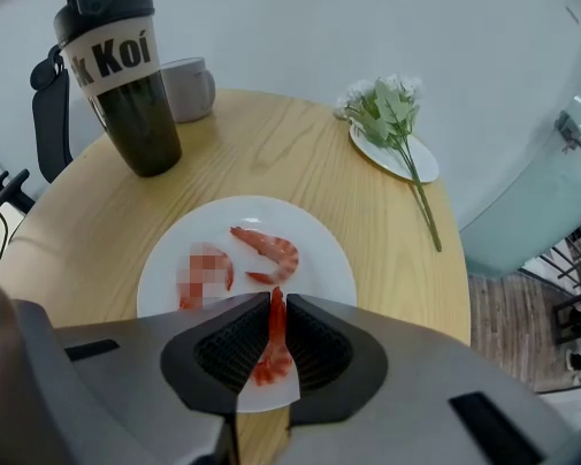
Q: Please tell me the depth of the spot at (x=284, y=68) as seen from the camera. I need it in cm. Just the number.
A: 36.3
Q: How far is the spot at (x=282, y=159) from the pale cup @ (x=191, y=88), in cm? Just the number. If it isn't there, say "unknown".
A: 19.2
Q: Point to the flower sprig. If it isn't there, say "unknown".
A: (x=390, y=114)
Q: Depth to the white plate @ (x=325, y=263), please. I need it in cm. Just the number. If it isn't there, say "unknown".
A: 13.6
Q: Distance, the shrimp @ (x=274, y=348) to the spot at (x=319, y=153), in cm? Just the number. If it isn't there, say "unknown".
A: 21.7
